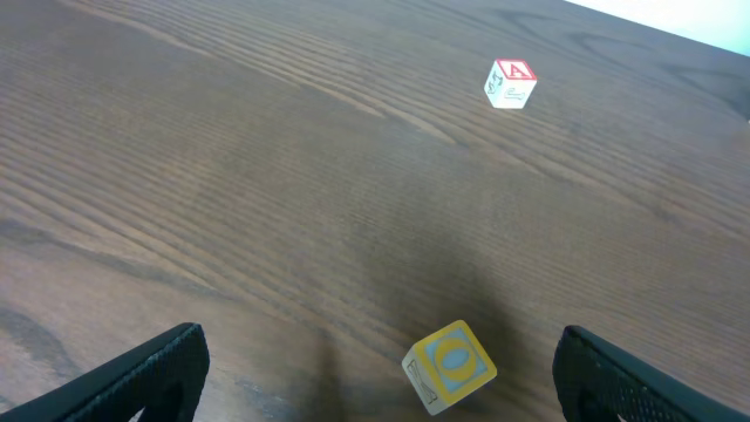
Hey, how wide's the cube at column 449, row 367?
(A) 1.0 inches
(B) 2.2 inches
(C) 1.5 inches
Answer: C
